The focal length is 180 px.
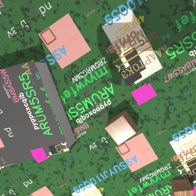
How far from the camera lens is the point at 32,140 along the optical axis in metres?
0.27

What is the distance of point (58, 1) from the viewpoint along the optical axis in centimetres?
27.0

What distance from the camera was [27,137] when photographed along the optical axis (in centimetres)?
27.5

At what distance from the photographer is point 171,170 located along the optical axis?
0.27 metres

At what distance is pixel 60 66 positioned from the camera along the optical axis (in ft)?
0.93

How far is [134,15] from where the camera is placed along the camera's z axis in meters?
0.25

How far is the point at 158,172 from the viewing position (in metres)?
0.27

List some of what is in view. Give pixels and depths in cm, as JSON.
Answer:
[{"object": "book", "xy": [9, 135], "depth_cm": 28.1}, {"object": "cube", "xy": [182, 193], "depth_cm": 24.0}]
